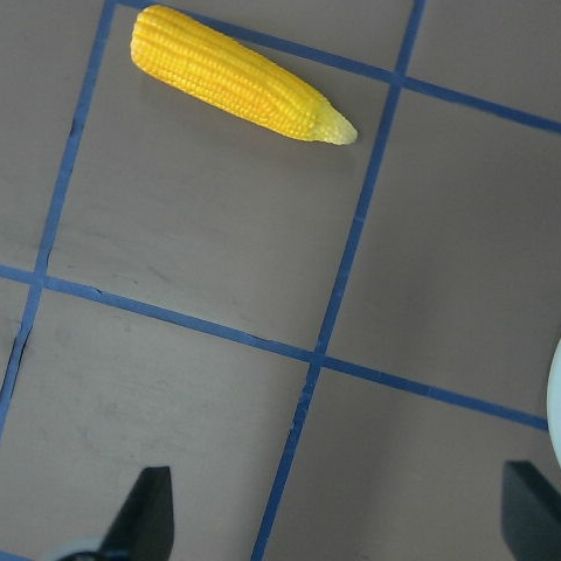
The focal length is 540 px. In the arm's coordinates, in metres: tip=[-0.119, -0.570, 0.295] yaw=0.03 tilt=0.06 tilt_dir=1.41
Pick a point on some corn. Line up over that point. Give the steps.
Corn: at (177, 49)
Going straight down, the gripper lands at: (302, 334)
Error right in the picture ≈ -0.091 m
Error up in the picture ≈ 0.216 m
Picture right, in the arm's axes = (cos(yaw), sin(yaw)) = (cos(0.03), sin(0.03)) = (1.000, 0.030)
Picture up, in the arm's axes = (-sin(yaw), cos(yaw)) = (-0.030, 1.000)
Move = error right * picture right + error up * picture up = -0.091 * (1.000, 0.030) + 0.216 * (-0.030, 1.000) = (-0.097, 0.213) m
Target = tip + move = (-0.119, -0.570) + (-0.097, 0.213) = (-0.216, -0.357) m
Length of the move = sqrt((-0.097)^2 + 0.213^2) = 0.234 m
Lined up before the move (within 0.02 m)? 0.234 >= 0.02, so no
